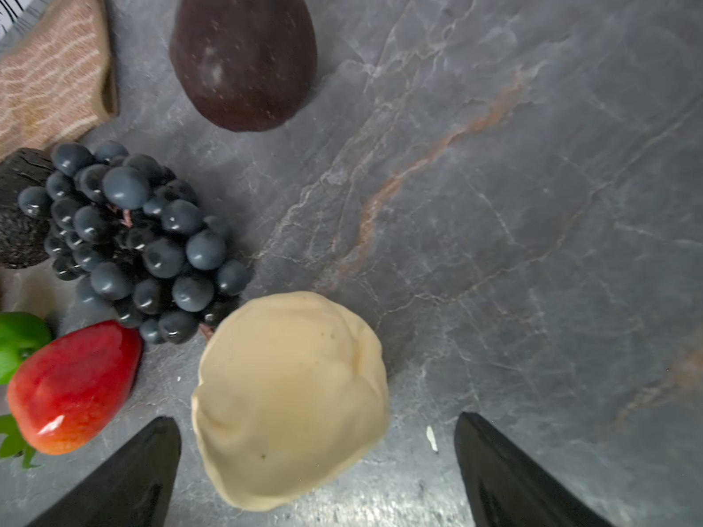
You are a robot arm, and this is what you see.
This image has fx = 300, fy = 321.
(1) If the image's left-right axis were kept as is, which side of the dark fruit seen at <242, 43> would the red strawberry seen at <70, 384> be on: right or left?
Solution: left
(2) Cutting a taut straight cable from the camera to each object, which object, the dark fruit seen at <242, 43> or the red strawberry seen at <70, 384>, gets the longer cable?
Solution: the red strawberry
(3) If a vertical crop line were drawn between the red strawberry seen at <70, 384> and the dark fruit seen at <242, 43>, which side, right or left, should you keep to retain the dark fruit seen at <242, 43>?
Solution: right
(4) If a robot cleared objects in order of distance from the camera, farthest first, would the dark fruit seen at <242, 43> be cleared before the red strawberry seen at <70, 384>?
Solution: no
